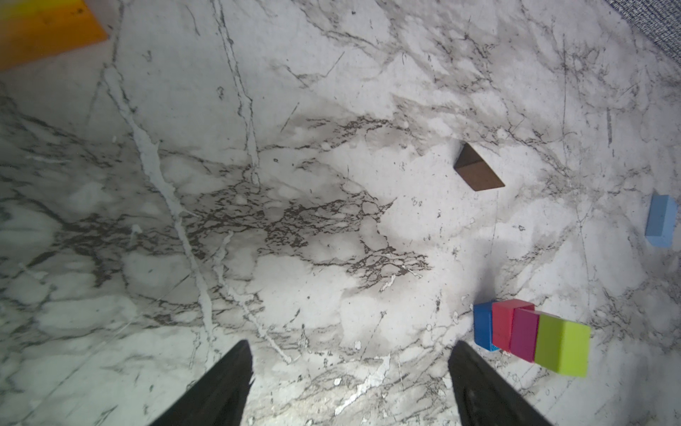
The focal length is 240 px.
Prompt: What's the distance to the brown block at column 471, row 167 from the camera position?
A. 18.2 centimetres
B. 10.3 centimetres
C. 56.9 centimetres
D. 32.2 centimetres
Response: A

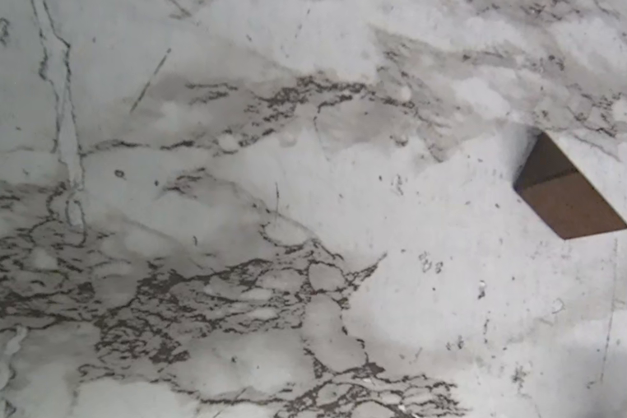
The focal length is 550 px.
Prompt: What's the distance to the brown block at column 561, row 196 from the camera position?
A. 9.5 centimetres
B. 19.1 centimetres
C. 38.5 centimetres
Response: B

